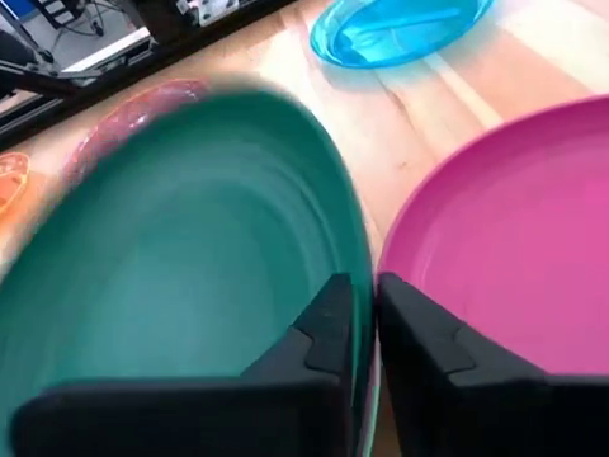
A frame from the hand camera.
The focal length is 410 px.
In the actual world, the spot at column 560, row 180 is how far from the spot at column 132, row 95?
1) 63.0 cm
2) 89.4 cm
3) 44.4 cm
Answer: 3) 44.4 cm
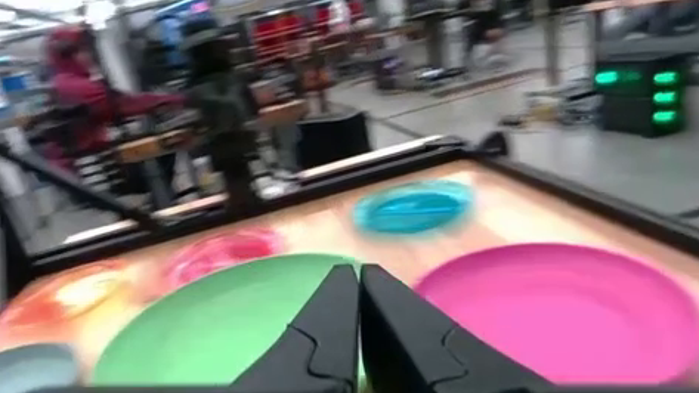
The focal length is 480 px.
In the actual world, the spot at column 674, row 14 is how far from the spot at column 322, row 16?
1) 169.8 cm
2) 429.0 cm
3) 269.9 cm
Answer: 3) 269.9 cm
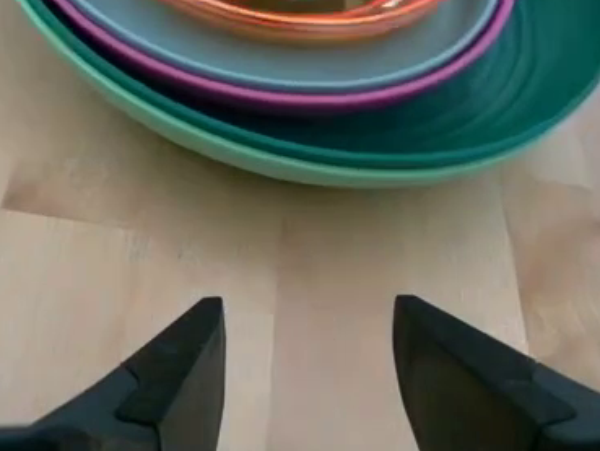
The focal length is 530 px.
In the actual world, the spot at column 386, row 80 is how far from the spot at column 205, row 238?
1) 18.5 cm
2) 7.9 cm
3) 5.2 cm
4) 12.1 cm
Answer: 2) 7.9 cm
